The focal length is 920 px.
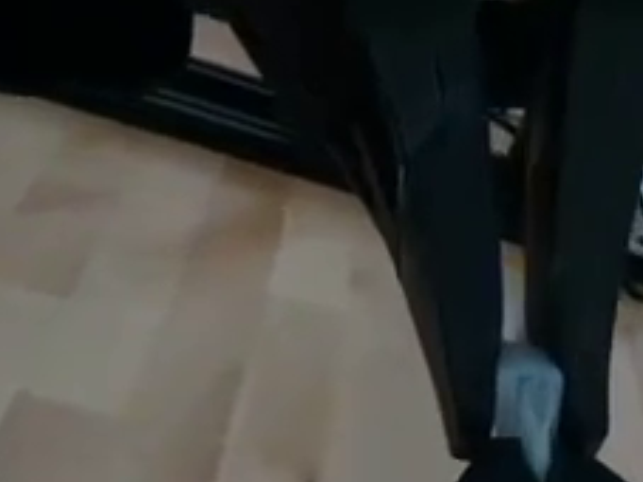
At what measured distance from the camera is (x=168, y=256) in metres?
0.483

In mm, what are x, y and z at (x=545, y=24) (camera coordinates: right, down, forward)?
(37, -36, 152)

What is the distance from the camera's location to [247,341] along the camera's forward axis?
44.6 cm

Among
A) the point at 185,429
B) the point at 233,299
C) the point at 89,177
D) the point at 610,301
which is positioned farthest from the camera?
the point at 89,177

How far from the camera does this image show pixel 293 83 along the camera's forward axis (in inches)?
6.10

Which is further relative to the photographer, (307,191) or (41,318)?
(307,191)

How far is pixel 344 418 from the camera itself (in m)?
0.420

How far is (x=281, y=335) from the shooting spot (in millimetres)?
455

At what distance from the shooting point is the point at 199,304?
0.458 metres

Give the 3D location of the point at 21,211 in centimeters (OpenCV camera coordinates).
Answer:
(-14.7, -1.4, 48.1)

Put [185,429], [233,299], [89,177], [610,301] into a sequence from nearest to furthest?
1. [610,301]
2. [185,429]
3. [233,299]
4. [89,177]

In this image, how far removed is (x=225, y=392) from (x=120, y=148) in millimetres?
195

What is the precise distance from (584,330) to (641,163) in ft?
0.081

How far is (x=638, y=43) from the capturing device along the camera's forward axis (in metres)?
0.122

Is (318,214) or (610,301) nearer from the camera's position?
(610,301)

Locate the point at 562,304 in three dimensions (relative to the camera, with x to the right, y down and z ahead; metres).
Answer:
(0.030, 0.008, 0.111)

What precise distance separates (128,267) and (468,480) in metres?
0.394

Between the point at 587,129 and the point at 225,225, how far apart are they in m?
0.408

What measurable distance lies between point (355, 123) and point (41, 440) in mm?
270

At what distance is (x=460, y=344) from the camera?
0.113 meters

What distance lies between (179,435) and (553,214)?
299mm

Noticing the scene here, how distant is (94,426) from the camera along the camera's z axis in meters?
0.382
